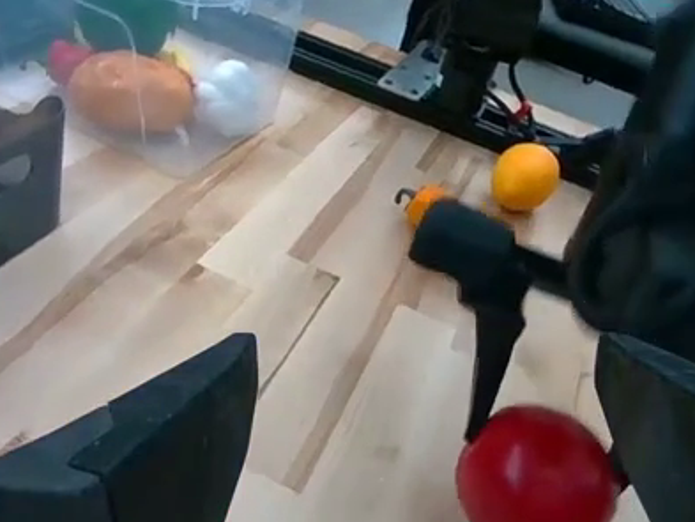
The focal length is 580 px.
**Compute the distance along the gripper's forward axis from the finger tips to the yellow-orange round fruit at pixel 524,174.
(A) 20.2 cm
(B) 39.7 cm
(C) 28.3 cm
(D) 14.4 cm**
(B)

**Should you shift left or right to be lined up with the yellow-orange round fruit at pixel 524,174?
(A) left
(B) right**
(B)

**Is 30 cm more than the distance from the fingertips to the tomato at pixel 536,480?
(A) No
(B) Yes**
(B)

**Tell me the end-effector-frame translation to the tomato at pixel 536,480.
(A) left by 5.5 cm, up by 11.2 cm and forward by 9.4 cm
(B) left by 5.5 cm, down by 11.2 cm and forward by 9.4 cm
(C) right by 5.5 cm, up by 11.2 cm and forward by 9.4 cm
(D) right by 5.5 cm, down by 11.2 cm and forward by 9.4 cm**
(D)

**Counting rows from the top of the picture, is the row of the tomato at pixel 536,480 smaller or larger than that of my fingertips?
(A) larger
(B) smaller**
(A)

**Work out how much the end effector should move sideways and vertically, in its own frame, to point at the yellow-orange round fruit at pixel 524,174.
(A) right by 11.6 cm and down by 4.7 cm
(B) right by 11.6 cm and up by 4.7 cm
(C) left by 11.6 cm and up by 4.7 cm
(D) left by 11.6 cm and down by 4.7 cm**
(A)

